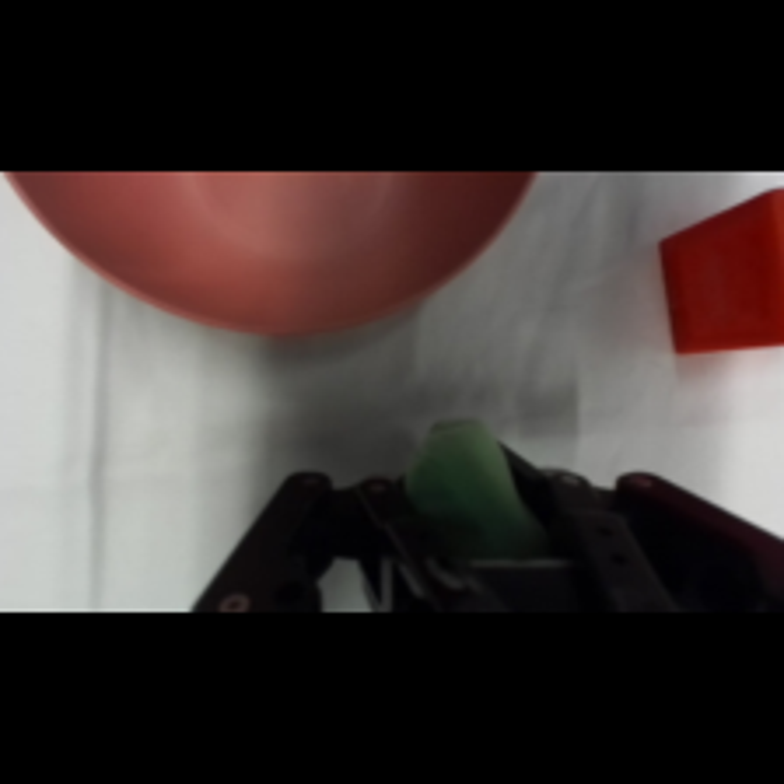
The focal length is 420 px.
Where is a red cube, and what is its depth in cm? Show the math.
Location: (726, 271)
Endpoints: (722, 215), (722, 348)
Span in the image = 348 - 215 = 133 px
True span ≈ 5.2 cm
Depth = focal length · true span / span in the image = 420 · 5.2 / 133 = 16.4 cm
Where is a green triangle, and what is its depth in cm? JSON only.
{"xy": [460, 481], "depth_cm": 11.6}
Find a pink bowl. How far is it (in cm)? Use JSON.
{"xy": [264, 246], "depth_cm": 18.0}
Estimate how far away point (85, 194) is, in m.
0.141
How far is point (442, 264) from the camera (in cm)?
14.3
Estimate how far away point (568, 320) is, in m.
0.195
